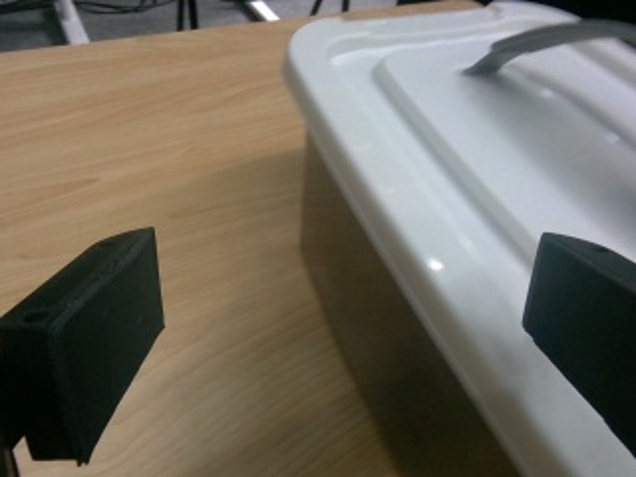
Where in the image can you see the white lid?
(477, 199)

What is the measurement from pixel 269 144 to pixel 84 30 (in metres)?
1.542

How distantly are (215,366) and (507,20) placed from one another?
24.6 centimetres

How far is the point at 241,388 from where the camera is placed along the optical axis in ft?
0.735

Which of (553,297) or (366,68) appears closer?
(553,297)

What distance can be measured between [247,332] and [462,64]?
0.181 m

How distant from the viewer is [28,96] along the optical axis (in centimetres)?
35.0

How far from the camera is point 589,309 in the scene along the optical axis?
0.079m

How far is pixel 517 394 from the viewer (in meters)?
0.091

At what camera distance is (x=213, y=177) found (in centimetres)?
32.1

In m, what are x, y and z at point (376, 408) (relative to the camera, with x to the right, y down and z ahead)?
(0.030, 0.089, 0.226)

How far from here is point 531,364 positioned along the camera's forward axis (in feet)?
0.315

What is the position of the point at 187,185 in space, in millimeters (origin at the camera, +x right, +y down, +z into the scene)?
(-95, -38, 312)

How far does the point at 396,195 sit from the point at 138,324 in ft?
0.291

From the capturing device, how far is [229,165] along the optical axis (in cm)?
33.2

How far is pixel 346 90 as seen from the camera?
17.5 centimetres

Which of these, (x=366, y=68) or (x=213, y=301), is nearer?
(x=366, y=68)

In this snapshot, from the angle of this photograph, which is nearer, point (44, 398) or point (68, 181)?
point (44, 398)
